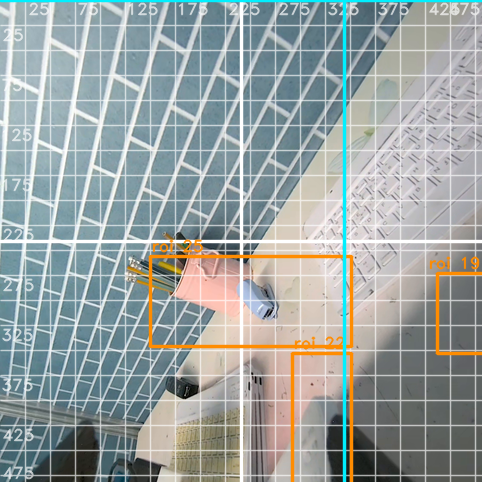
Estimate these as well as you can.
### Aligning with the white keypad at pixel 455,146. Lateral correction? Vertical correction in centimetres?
Right: 19.1 cm, then up: 6.6 cm.

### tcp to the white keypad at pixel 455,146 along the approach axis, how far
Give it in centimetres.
17.5 cm.

